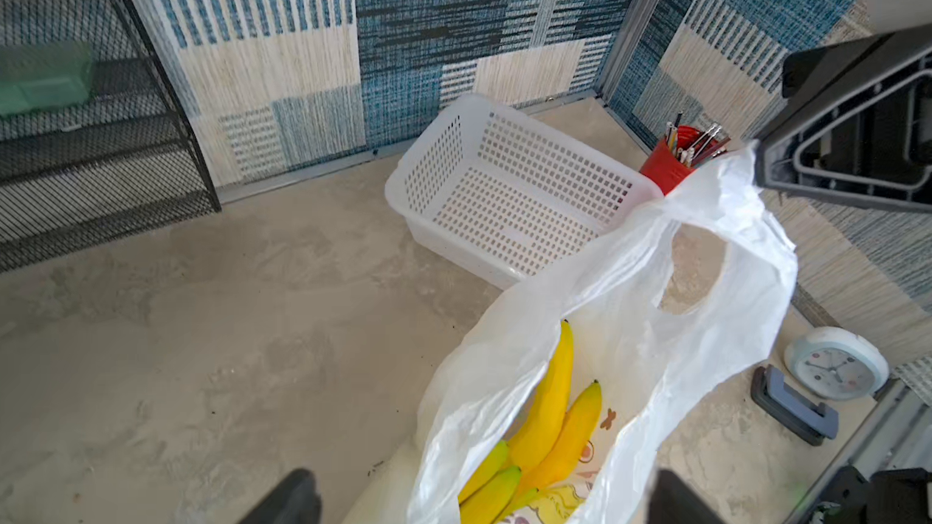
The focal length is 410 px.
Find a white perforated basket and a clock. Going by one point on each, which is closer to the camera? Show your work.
White perforated basket: at (504, 193), depth: about 70.1 cm
Clock: at (836, 363), depth: about 58.4 cm
Comparison: 58.4 < 70.1
Answer: clock
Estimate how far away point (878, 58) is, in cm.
15.3
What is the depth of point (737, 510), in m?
0.507
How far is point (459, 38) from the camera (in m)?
0.649
